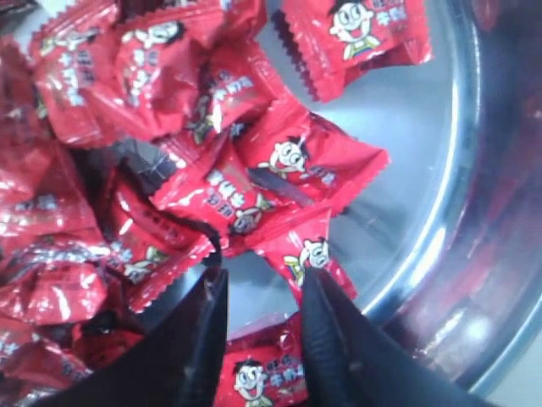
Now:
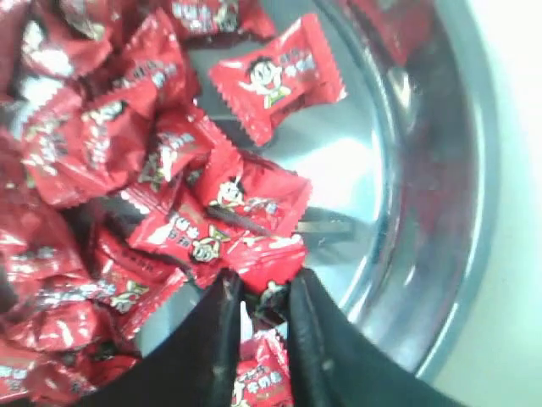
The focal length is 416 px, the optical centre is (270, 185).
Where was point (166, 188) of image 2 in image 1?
[212, 141]
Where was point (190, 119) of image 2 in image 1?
[249, 59]
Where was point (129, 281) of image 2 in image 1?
[150, 248]
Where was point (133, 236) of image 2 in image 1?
[159, 193]
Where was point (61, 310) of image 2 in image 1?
[58, 274]
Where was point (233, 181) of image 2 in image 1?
[295, 142]
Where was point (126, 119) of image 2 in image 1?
[183, 47]
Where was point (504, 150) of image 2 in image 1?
out of view
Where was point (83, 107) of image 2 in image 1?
[119, 22]
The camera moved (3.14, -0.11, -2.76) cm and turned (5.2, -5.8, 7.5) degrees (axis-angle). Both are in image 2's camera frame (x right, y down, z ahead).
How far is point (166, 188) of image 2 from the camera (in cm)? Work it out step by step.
Same point in image 1: (212, 141)
Lens distortion: small
Without the rotation = (212, 141) rotated by (-5.2, 5.8, -7.5) degrees = (252, 184)
Disparity in x = 252 - 166 = 86 px
Pixels from centre = 252 - 270 = -18 px
Depth = (focal length * move right - pixels from centre * move ahead) / disparity = (416 * 3.14 - (-18) * (-2.76)) / 86 = (1306.24 - 49.68) / 86 = 1256.56 / 86 = 14.6 cm
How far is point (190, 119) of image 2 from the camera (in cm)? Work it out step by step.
Same point in image 1: (249, 59)
Lens distortion: small
Without the rotation = (249, 59) rotated by (-5.2, 5.8, -7.5) degrees = (278, 100)
Disparity in x = 278 - 190 = 88 px
Pixels from centre = 278 - 270 = 8 px
Depth = (focal length * move right - pixels from centre * move ahead) / disparity = (416 * 3.14 - 8 * (-2.76)) / 88 = (1306.24 - (-22.08)) / 88 = 1328.32 / 88 = 15.1 cm
